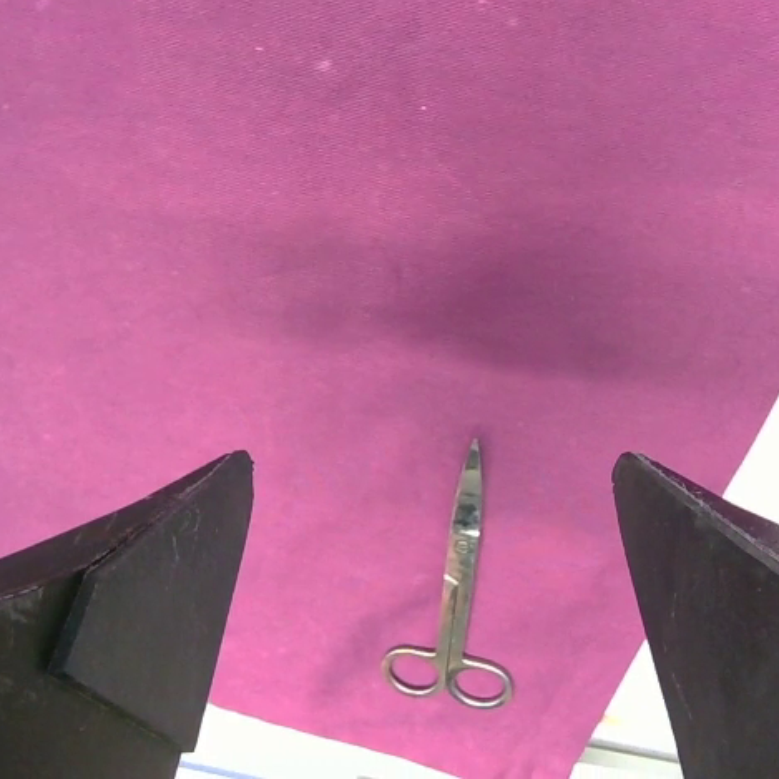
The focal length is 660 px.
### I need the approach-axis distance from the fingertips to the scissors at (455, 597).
0.013 m or so.

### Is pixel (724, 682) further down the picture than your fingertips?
Yes.

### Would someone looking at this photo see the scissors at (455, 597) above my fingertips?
No.

